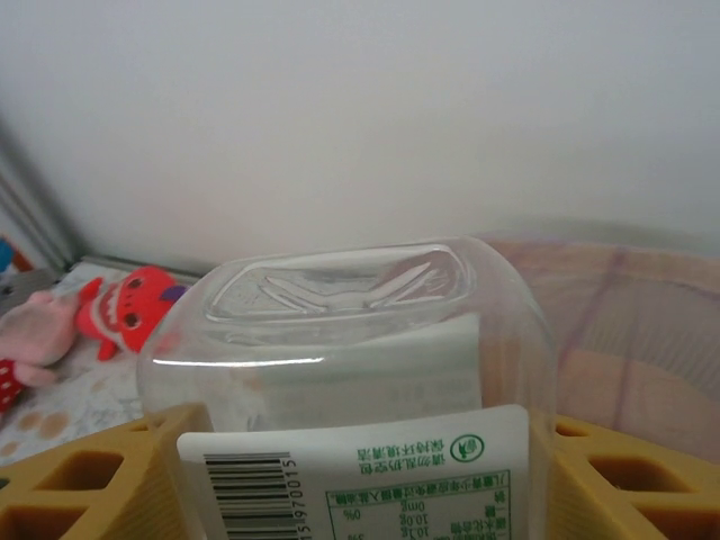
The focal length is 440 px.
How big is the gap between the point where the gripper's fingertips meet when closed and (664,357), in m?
0.315

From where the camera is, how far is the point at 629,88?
372 mm

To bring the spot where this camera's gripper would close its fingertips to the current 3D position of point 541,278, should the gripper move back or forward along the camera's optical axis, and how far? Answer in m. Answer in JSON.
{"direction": "forward", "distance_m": 0.207}

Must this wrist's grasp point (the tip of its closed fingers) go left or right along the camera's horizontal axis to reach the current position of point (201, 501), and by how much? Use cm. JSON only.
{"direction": "left", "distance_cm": 2.3}

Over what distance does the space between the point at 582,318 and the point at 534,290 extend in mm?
49

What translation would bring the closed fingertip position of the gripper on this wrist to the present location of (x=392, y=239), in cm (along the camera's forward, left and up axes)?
(49.5, -4.0, 7.4)

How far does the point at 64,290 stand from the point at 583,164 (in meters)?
0.843

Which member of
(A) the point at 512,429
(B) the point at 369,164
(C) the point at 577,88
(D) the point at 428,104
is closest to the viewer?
(A) the point at 512,429

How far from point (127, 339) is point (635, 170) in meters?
0.641

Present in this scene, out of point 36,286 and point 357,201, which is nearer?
point 357,201

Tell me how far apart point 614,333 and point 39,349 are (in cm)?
70.4

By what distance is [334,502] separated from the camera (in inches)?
2.42

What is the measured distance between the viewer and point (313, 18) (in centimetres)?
42.1

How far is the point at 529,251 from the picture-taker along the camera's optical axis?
0.294m

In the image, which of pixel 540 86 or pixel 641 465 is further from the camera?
pixel 540 86

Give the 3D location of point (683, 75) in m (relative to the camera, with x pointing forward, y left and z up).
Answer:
(0.354, -0.260, 0.156)

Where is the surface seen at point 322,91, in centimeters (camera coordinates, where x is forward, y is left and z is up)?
(47.2, 4.2, 18.9)

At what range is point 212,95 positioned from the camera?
1.723ft

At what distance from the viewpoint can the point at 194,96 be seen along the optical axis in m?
0.536

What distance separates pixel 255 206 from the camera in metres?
0.635

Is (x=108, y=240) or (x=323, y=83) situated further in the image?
(x=108, y=240)

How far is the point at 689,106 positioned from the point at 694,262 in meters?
0.173

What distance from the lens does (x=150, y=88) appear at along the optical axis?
1.811 ft

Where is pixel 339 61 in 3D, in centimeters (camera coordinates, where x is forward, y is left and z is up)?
(44.1, 2.2, 20.8)

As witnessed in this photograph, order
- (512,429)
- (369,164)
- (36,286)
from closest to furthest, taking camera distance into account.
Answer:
(512,429) → (369,164) → (36,286)

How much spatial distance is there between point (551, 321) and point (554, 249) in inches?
2.53

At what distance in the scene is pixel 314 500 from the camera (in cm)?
6.1
